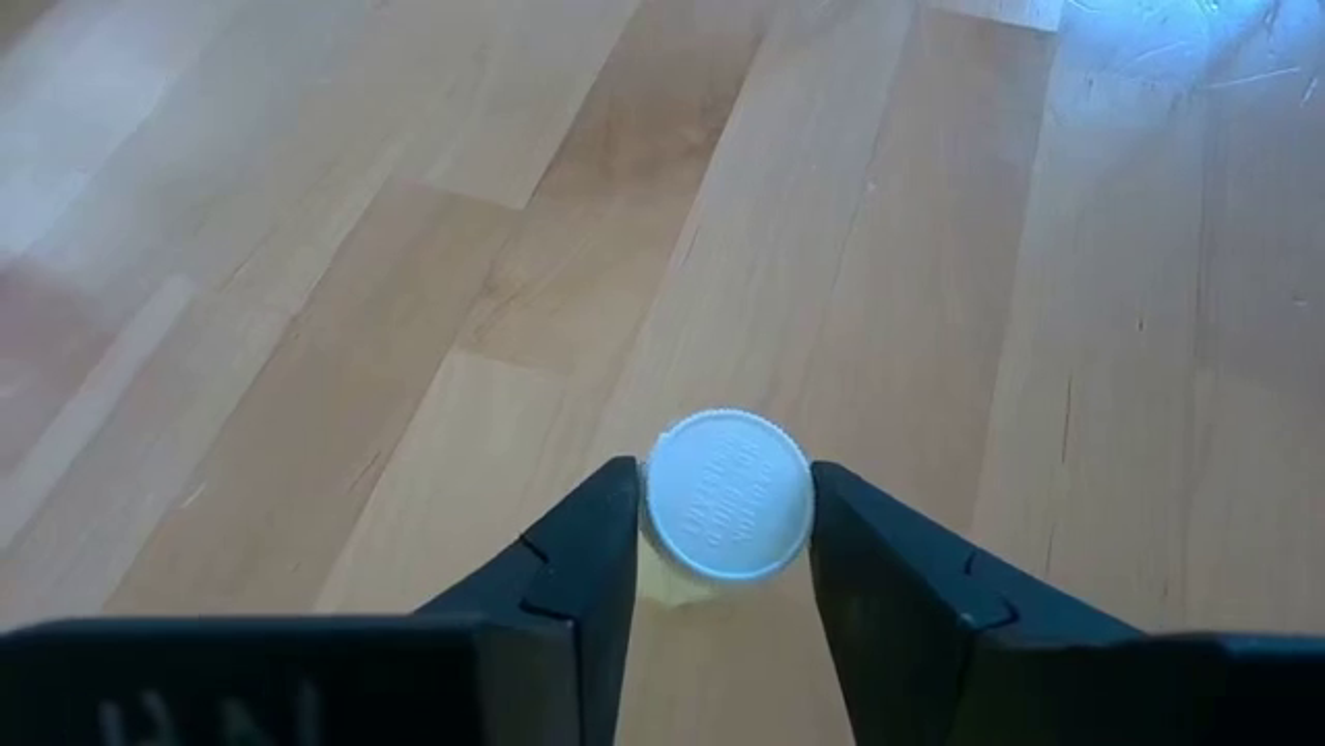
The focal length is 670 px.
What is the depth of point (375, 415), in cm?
17.8
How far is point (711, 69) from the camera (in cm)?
22.5
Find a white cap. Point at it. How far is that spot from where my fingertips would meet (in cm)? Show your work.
Where the fingertips would meet: at (730, 496), depth ≈ 11.0 cm
White cap: at (729, 488), depth ≈ 10.0 cm
Forward = object depth - fingertip depth = 10.0 - 11.0 = -1.0 cm
Right of the fingertips ≈ -0.1 cm
Down from the fingertips ≈ -0.3 cm
Distance = sqrt(forward^2 + right^2 + down^2) = sqrt((-1.0)^2 + (-0.1)^2 + (-0.3)^2) = 1.0 cm
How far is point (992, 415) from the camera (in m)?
0.169
